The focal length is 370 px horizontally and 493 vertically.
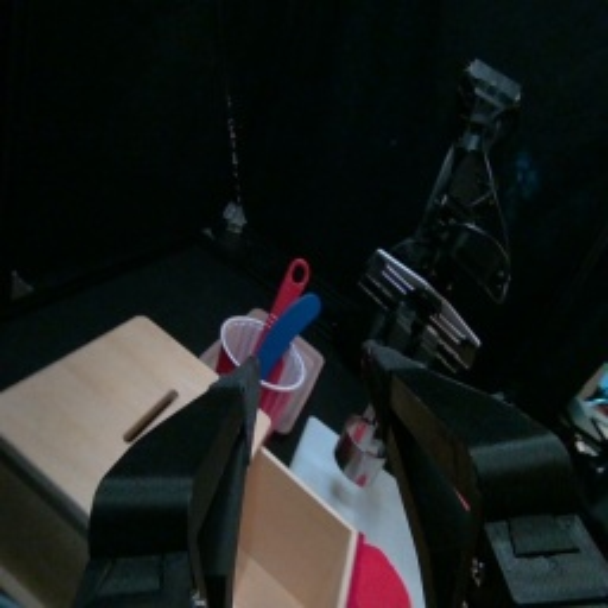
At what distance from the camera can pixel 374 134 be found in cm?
87.0

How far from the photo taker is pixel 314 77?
0.887 m

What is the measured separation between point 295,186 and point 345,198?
13.3 centimetres

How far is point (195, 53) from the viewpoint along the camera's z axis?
68.6cm

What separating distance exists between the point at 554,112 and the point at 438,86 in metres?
0.238

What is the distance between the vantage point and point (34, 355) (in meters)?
0.454

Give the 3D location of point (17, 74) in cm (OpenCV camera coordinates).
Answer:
(-30.4, -18.4, 39.0)

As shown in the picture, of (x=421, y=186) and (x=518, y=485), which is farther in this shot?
(x=421, y=186)

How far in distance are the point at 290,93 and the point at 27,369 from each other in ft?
2.353

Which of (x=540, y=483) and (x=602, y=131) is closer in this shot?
(x=540, y=483)

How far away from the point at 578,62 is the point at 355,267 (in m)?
0.554

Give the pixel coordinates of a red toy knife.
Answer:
[288,295]

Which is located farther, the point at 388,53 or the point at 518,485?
the point at 388,53

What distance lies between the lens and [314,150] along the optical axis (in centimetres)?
92.5

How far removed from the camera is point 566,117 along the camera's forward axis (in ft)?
2.481

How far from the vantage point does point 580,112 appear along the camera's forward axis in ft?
2.452

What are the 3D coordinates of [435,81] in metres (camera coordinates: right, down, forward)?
(0.290, -0.368, 0.811)

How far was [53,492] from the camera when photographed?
0.220 meters
